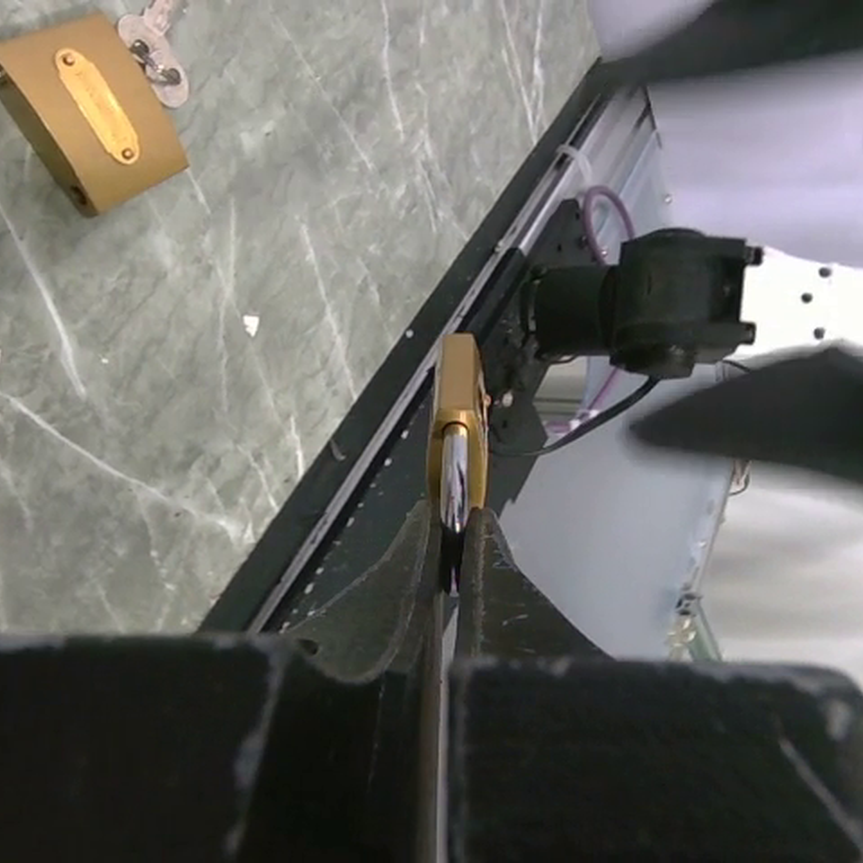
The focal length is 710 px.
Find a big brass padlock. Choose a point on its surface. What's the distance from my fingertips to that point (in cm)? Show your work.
Where the fingertips would meet: at (462, 519), depth ≈ 14.9 cm
Big brass padlock: at (74, 90), depth ≈ 23.6 cm
Ahead = object depth - fingertip depth = 23.6 - 14.9 = 8.7 cm
Right of the fingertips ≈ -13.5 cm
Down from the fingertips ≈ -13.5 cm
Straight-line distance = √(ahead² + right² + down²) = √(8.7² + (-13.5)² + (-13.5)²) = 21.0 cm
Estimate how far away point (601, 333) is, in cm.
46.1
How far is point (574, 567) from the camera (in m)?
0.59
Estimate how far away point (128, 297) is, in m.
0.27
